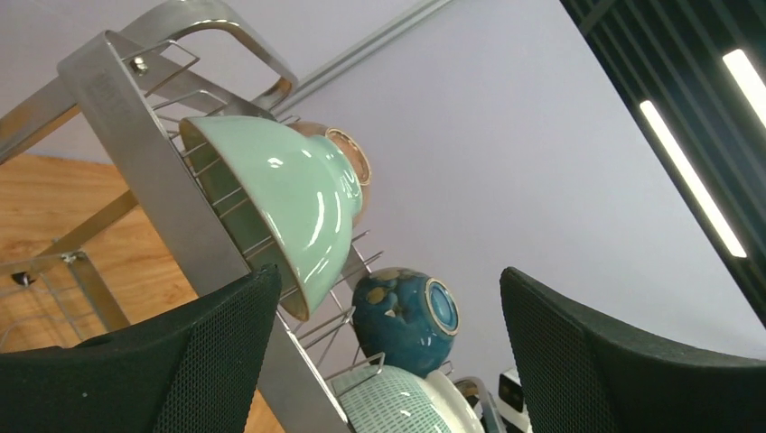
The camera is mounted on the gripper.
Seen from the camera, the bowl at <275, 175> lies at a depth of 17.0 centimeters.
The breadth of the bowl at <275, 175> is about 7.1 centimeters.
